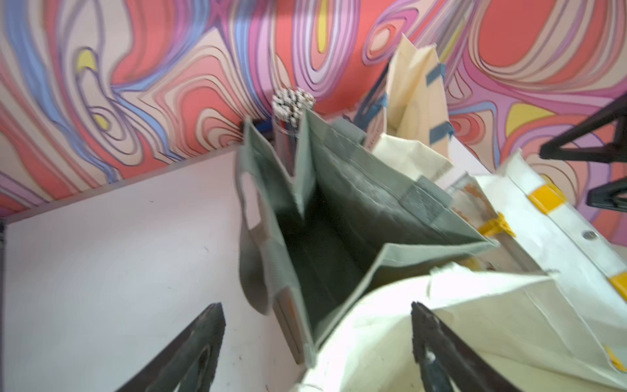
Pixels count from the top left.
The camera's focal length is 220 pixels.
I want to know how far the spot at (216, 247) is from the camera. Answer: 45.3 cm
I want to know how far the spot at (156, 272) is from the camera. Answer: 41.5 cm
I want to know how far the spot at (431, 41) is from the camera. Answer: 72.1 cm
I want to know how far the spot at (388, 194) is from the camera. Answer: 26.2 cm
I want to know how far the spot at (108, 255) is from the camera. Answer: 41.6 cm
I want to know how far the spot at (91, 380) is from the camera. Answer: 33.4 cm
